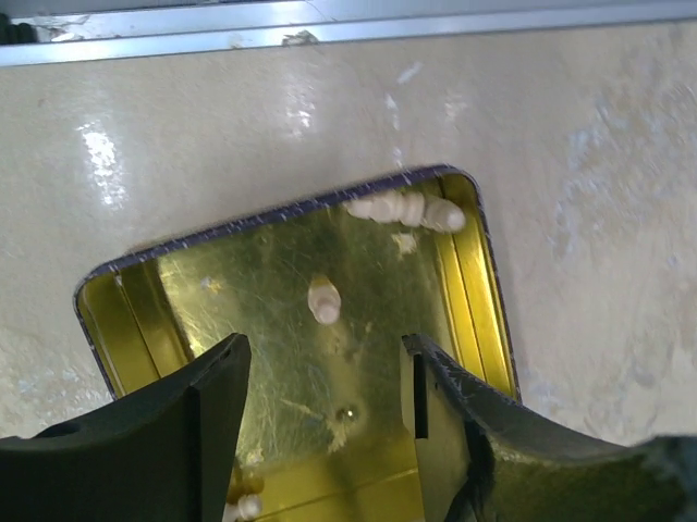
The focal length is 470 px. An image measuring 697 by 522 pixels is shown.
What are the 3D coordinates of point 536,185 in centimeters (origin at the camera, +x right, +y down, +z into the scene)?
(10.2, -4.1, 25.2)

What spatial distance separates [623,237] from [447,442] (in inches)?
9.14

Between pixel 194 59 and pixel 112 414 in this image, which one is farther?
pixel 194 59

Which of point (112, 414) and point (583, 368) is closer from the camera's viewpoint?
point (112, 414)

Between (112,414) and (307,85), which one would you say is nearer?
(112,414)

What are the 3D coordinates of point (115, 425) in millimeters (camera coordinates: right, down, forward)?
(-38, 27, 75)

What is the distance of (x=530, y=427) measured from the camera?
7.7cm

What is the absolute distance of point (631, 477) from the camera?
0.04m

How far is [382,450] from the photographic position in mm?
269

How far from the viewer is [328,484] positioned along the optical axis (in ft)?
0.88

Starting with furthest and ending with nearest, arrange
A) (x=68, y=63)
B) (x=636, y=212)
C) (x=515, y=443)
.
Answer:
(x=636, y=212)
(x=68, y=63)
(x=515, y=443)

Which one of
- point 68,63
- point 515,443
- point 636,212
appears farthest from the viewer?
point 636,212

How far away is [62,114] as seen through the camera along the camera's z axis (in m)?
0.22

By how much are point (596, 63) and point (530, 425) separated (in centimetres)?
23.3

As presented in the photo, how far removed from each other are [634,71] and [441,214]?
5.54 inches

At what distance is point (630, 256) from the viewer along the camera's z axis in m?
0.27

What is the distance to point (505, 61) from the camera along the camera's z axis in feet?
0.78

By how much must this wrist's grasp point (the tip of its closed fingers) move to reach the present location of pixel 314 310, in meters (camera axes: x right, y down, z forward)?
(-0.011, -0.002, 0.085)

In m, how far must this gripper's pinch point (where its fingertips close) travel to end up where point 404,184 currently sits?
0.10

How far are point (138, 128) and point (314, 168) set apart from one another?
8.5 centimetres

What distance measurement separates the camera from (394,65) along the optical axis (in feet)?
0.76

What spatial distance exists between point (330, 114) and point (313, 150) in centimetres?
2.0

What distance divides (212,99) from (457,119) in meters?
0.12

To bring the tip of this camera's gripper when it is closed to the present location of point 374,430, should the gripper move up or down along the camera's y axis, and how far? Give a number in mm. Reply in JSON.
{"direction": "down", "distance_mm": 70}

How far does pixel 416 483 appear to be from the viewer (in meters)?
0.28

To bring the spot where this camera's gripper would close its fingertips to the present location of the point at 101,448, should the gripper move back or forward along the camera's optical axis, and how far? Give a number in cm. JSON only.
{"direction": "back", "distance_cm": 8.8}

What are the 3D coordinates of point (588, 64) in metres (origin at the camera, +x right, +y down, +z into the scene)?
(0.126, -0.103, 0.243)
